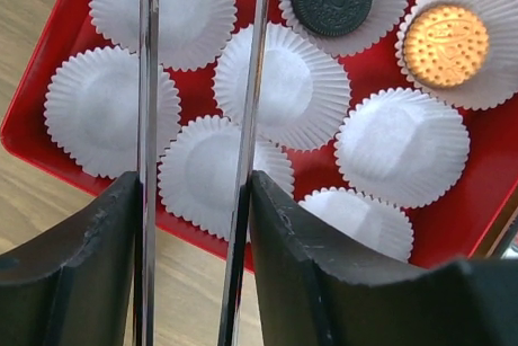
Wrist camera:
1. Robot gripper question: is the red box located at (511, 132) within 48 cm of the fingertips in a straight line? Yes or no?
yes
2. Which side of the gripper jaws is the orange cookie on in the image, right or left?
right
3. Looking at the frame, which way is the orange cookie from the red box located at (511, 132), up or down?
up
